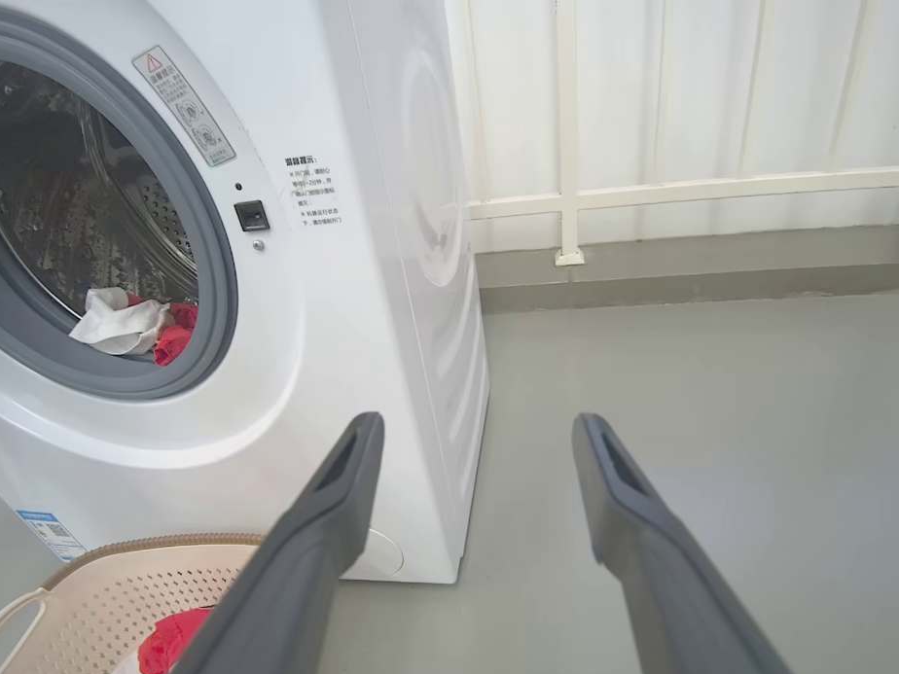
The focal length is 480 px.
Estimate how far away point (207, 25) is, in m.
0.26
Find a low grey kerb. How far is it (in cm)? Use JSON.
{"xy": [765, 262], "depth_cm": 98.1}
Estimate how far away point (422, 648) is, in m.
0.48
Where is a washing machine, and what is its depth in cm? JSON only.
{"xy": [345, 320], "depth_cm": 35.4}
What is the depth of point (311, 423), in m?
0.41
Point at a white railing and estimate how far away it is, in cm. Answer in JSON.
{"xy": [715, 186], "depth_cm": 97.3}
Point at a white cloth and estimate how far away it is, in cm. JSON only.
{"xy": [117, 320], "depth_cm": 48.9}
